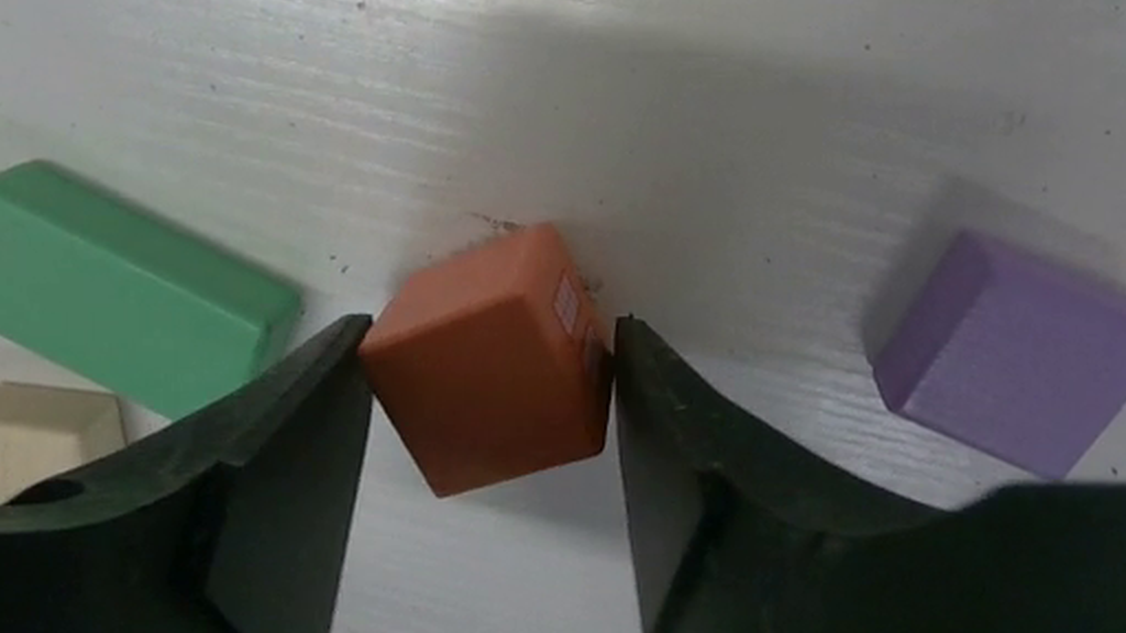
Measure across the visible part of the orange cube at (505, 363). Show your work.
True span ≈ 3.8 cm
Opposite edges: (388, 412), (601, 324)
Span in pixels = √((601 − 388)² + (412 − 324)²) = 230 px
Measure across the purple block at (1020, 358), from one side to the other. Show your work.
True span ≈ 3.1 cm
Opposite edges: (978, 449), (1063, 268)
Span in pixels = √((1063 − 978)² + (449 − 268)²) = 200 px
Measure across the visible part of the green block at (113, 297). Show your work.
True span ≈ 3.2 cm
Opposite edges: (77, 371), (154, 217)
Span in pixels = √((154 − 77)² + (371 − 217)²) = 172 px
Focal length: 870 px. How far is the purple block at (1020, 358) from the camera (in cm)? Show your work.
Distance from the camera = focal length × true span ÷ span in pixels = 870 × 3.1 ÷ 200 = 13.5 cm
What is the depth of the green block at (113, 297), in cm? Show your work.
Distance from the camera = focal length × true span ÷ span in pixels = 870 × 3.2 ÷ 172 = 16.2 cm
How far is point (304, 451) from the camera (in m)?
0.104
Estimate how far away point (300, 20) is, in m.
0.144
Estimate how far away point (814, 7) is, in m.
0.130
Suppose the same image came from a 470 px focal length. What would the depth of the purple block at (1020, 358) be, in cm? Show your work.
Distance from the camera = focal length × true span ÷ span in pixels = 470 × 3.1 ÷ 200 = 7.3 cm
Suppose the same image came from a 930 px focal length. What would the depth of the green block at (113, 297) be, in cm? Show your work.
Distance from the camera = focal length × true span ÷ span in pixels = 930 × 3.2 ÷ 172 = 17.3 cm
